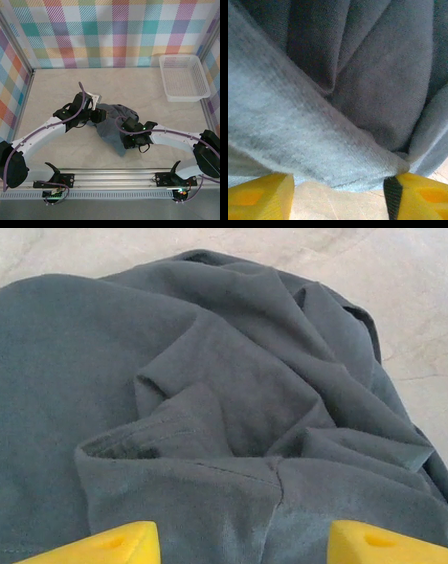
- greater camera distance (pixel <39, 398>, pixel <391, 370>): pixel <391, 370>
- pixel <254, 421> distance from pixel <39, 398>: 111 mm
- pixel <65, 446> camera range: 207 mm
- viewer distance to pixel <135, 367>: 224 mm
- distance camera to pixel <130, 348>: 226 mm
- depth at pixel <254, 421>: 220 mm
